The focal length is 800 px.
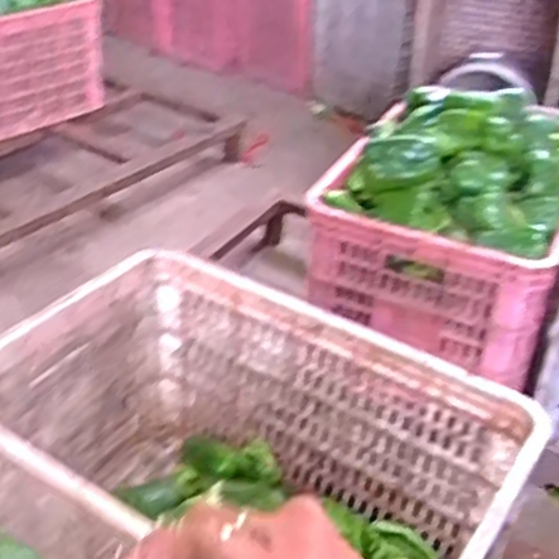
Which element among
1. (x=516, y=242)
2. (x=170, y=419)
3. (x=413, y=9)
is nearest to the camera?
(x=516, y=242)

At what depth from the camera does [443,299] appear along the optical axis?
104.4 centimetres

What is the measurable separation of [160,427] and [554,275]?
54.7cm

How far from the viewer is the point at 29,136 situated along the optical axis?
5.676 feet

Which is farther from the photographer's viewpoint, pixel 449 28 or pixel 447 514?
pixel 449 28

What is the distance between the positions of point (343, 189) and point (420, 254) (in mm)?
144

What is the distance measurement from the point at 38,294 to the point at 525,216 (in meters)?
0.949

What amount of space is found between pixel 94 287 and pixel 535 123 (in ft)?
2.103

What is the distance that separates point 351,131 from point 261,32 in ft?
1.197

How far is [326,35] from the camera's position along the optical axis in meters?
1.809

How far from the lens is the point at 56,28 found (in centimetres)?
162.5

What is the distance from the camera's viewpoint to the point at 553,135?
43.85 inches

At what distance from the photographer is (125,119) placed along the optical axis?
204.9cm

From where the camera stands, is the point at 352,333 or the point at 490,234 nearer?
the point at 352,333

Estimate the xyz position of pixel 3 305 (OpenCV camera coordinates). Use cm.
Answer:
(-52.8, 5.0, 152.9)

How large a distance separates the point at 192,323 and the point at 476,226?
37.2cm

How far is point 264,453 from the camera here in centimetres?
100.9

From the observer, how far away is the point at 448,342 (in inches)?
42.02

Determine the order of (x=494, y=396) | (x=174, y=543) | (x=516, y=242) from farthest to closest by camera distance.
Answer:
(x=516, y=242) > (x=494, y=396) > (x=174, y=543)

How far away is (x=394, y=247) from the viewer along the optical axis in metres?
1.033

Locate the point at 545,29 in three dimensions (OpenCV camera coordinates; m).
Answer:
(0.498, -0.467, 1.503)

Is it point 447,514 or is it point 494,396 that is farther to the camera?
point 447,514

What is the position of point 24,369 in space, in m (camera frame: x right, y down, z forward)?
(-0.274, 0.096, 0.860)
